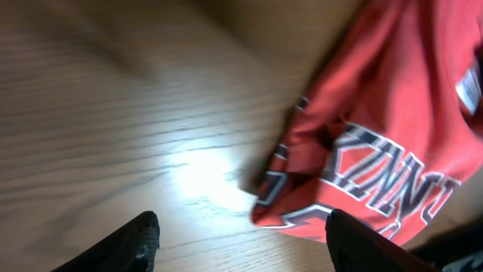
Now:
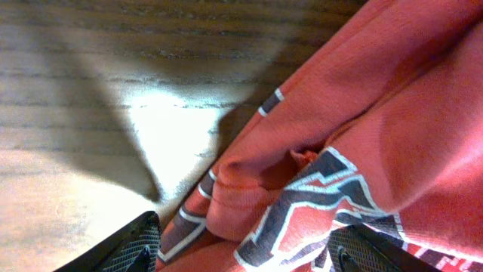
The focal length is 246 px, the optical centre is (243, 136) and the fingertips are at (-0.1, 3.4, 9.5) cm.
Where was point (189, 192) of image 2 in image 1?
[269, 160]
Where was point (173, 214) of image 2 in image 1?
[262, 176]
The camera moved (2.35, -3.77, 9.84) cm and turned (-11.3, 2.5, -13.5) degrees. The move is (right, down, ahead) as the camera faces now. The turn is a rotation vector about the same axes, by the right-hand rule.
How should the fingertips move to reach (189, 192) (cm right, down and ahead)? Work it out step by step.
In image 1: (269, 160)
Lens distortion: small
With the camera's turn undone = (269, 160) rotated by (11.3, -2.5, 13.5) degrees = (258, 116)
Parallax in y = 116 - 192 = -76 px
Pixels from centre = 116 - 136 = -20 px
Depth = (focal length × move down - pixels from centre × move ahead) / parallax = (246 × (-3.77) - (-20) × 9.84) / (-76) = (-927.42 - (-196.8)) / (-76) = -730.62 / (-76) = 9.6 cm
Right of the camera = (x - centre x) × depth / focal length = (189 - 243) × 9.6 / 246 = -2.1 cm
Down from the camera = (y - centre y) × depth / focal length = (192 - 136) × 9.6 / 246 = 2.2 cm
Offset = (right, down, depth) - fingertips = (-2.1, 2.2, 9.6) - (-0.1, 3.4, 9.5) = (-2.0, -1.2, 0.1) cm
If I closed now, would that point be between the fingertips? maybe
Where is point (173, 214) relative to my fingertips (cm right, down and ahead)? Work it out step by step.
In image 1: (262, 176)
Lens distortion: small
With the camera's turn undone = (262, 176) rotated by (11.3, -2.5, 13.5) degrees = (247, 130)
Parallax in y = 130 - 214 = -84 px
Pixels from centre = 130 - 136 = -6 px
Depth = (focal length × move down - pixels from centre × move ahead) / parallax = (246 × (-3.77) - (-6) × 9.84) / (-84) = (-927.42 - (-59.04)) / (-84) = -868.38 / (-84) = 10.3 cm
Right of the camera = (x - centre x) × depth / focal length = (173 - 243) × 10.3 / 246 = -2.9 cm
Down from the camera = (y - centre y) × depth / focal length = (214 - 136) × 10.3 / 246 = 3.3 cm
Offset = (right, down, depth) - fingertips = (-2.9, 3.3, 10.3) - (-0.1, 3.4, 9.5) = (-2.8, -0.1, 0.8) cm
If I closed now, would that point be between the fingertips? maybe
